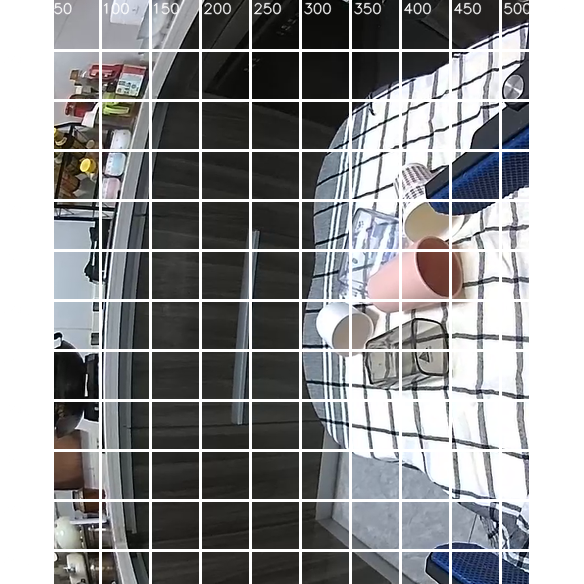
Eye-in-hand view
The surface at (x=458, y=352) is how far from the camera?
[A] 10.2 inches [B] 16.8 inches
[B] 16.8 inches
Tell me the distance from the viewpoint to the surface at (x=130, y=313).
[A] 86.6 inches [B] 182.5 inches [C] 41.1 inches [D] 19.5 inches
[C] 41.1 inches
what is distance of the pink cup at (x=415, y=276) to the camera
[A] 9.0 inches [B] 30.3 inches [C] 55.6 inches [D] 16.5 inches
[D] 16.5 inches
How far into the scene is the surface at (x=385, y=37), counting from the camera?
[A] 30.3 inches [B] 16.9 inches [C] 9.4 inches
[A] 30.3 inches
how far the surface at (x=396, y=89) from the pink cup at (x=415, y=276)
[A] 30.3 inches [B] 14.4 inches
[B] 14.4 inches
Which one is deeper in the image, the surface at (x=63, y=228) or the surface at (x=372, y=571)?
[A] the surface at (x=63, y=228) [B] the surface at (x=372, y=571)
[A] the surface at (x=63, y=228)
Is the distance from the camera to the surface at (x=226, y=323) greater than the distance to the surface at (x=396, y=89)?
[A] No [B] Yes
[B] Yes
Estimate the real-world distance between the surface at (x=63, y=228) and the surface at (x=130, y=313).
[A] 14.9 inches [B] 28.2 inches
[B] 28.2 inches
